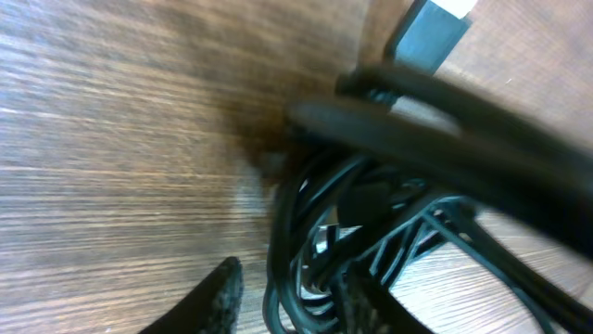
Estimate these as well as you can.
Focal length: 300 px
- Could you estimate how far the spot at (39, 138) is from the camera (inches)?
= 3.0
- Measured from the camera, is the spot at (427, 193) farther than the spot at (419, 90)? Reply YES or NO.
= YES.
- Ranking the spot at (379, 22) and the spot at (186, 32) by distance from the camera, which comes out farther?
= spot at (379, 22)
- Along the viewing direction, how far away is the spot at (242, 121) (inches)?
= 4.0
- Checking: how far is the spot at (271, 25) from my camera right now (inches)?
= 3.7
